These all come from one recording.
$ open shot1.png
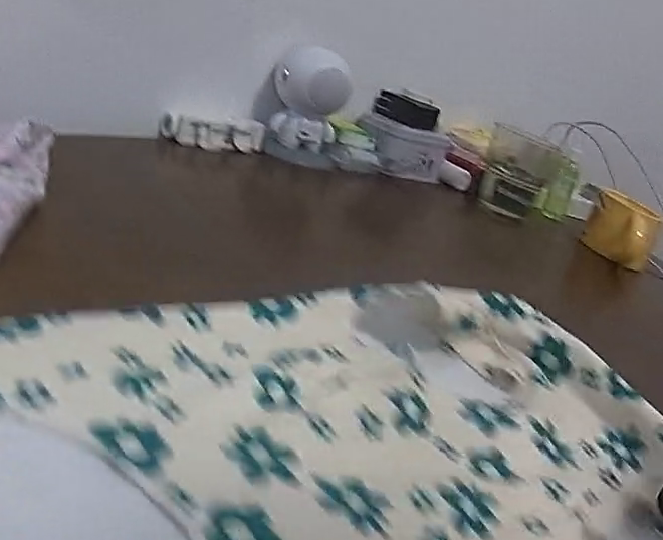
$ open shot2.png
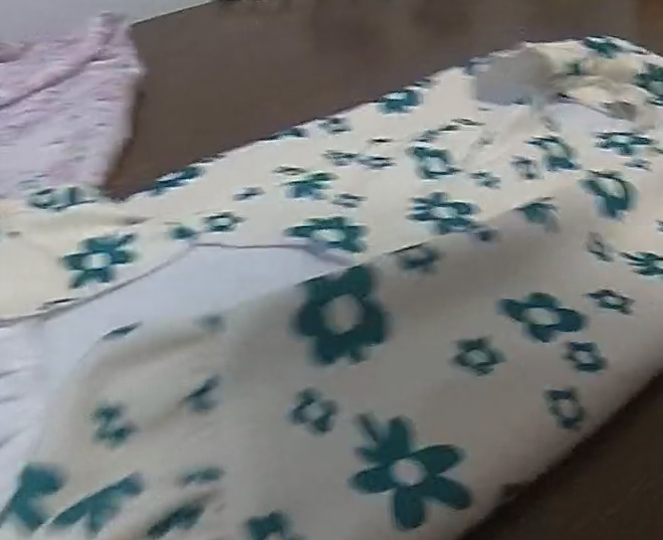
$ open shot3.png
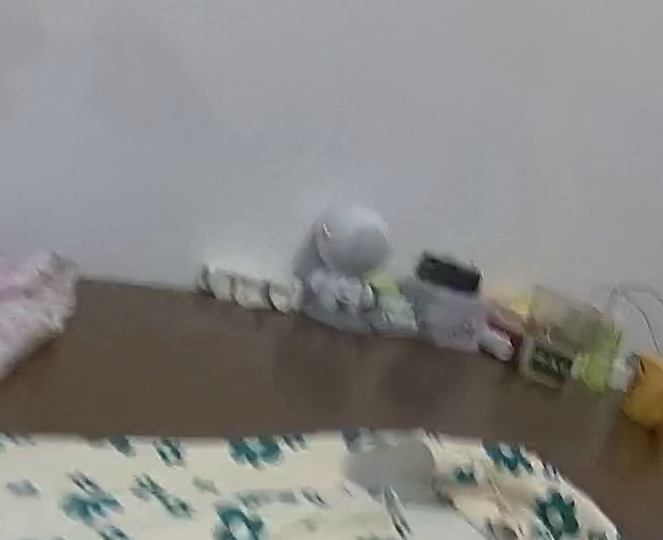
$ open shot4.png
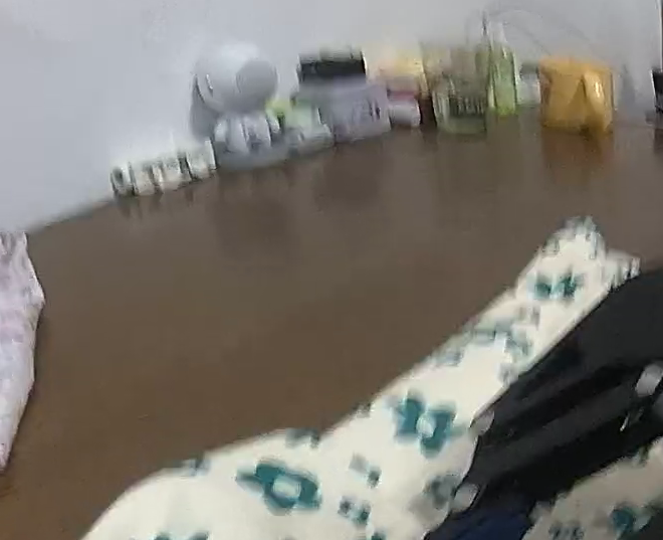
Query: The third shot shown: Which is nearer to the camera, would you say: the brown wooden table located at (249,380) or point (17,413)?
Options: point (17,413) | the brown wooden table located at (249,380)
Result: point (17,413)
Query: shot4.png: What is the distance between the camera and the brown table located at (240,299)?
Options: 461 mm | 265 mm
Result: 461 mm
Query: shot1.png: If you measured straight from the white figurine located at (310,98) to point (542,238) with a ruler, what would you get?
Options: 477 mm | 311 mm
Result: 311 mm
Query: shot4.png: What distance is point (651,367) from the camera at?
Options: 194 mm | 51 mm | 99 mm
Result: 194 mm
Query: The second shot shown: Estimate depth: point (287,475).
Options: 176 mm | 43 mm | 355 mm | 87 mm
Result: 176 mm
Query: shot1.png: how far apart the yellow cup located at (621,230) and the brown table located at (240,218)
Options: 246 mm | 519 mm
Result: 519 mm
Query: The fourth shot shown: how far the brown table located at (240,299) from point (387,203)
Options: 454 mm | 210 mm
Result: 210 mm
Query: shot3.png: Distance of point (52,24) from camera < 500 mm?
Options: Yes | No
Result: No
